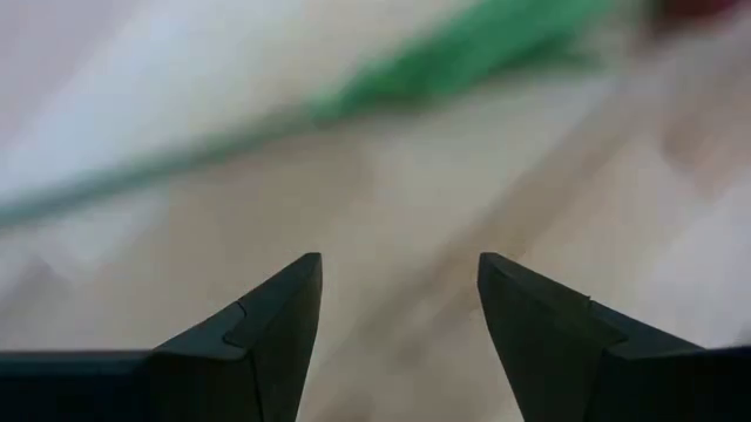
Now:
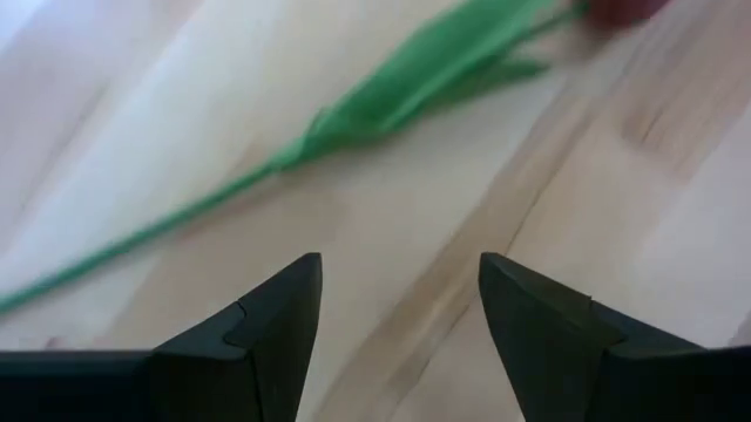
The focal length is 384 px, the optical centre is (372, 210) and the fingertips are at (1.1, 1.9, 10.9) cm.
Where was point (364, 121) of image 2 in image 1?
[409, 82]
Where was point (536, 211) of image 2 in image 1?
[565, 206]
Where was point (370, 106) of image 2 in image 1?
[419, 66]
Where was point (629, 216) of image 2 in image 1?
[652, 224]
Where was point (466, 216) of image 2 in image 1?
[495, 199]
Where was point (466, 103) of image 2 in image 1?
[516, 81]
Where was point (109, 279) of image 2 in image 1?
[99, 215]
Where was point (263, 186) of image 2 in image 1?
[289, 134]
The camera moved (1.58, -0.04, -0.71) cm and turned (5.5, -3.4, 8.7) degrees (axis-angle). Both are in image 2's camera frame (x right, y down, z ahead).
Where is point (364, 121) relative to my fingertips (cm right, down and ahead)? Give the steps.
In image 1: (409, 82)
Lens distortion: small
With the camera's turn undone = (409, 82) rotated by (-5.5, 3.4, -8.7) degrees = (414, 115)
Shift in x = 414 - 364 = 50 px
Pixels from centre = 414 - 372 = 42 px
Depth = (focal length · move right - pixels from centre · move ahead) / shift = (384 · 1.58 - 42 · (-0.71)) / 50 = (606.72 - (-29.82)) / 50 = 636.54 / 50 = 12.7 cm
Right of the camera = (x - centre x) · depth / focal length = (364 - 372) · 12.7 / 384 = -0.3 cm
Down from the camera = (y - centre y) · depth / focal length = (121 - 210) · 12.7 / 384 = -2.9 cm
From the fingertips = (right, down, depth) - fingertips = (-0.3, -2.9, 12.7) - (1.1, 1.9, 10.9) = (-1.4, -4.8, 1.8) cm
Between the fingers? no
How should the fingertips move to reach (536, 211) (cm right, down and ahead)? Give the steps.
In image 1: (565, 206)
Lens distortion: small
With the camera's turn undone = (565, 206) rotated by (-5.5, 3.4, -8.7) degrees = (594, 211)
Shift in x = 594 - 536 = 58 px
Pixels from centre = 594 - 372 = 222 px
Depth = (focal length · move right - pixels from centre · move ahead) / shift = (384 · 1.58 - 222 · (-0.71)) / 58 = (606.72 - (-157.62)) / 58 = 764.34 / 58 = 13.2 cm
Right of the camera = (x - centre x) · depth / focal length = (536 - 372) · 13.2 / 384 = 5.6 cm
Down from the camera = (y - centre y) · depth / focal length = (211 - 210) · 13.2 / 384 = 0.0 cm
From the fingertips = (right, down, depth) - fingertips = (5.6, 0.0, 13.2) - (1.1, 1.9, 10.9) = (4.5, -1.9, 2.3) cm
Between the fingers? no
